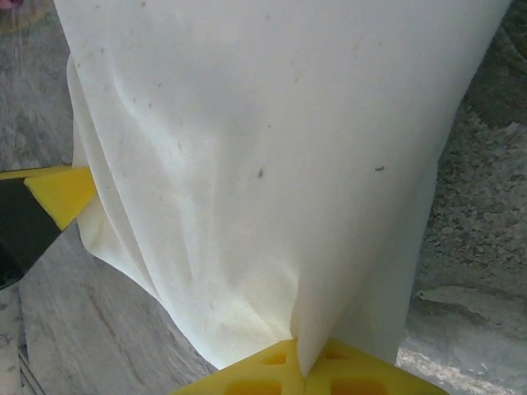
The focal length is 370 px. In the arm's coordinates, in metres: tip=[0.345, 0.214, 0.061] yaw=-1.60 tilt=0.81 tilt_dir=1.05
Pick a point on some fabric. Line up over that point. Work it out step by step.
Fabric: pixel (261, 133)
Where the gripper would land: (359, 329)
Gap right in the image ≈ -0.035 m
Gap up in the image ≈ 0.061 m
Image right, in the arm's axes = (cos(yaw), sin(yaw)) = (cos(-1.60), sin(-1.60)) = (-0.029, -1.000)
Image up, in the arm's axes = (-sin(yaw), cos(yaw)) = (1.000, -0.029)
Move = gap right × image right + gap up × image up = -0.035 × (-0.029, -1.000) + 0.061 × (1.000, -0.029) = (0.062, 0.033) m
Goal = tip + move = (0.345, 0.214) + (0.062, 0.033) = (0.407, 0.247) m
Distance to move = √(0.062² + 0.033²) = 0.070 m
Lined up to begin with (within 0.02 m)? 0.070 ≥ 0.02, so no
